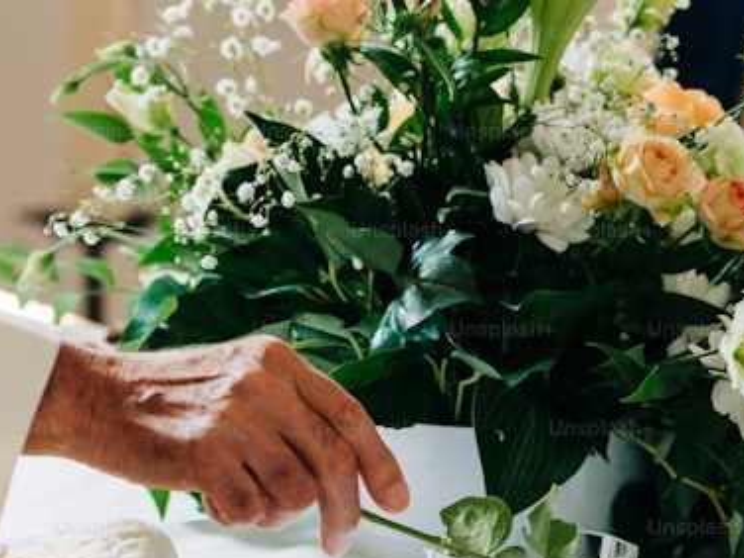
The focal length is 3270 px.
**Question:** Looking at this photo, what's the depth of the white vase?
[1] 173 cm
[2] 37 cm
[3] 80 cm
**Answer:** 1

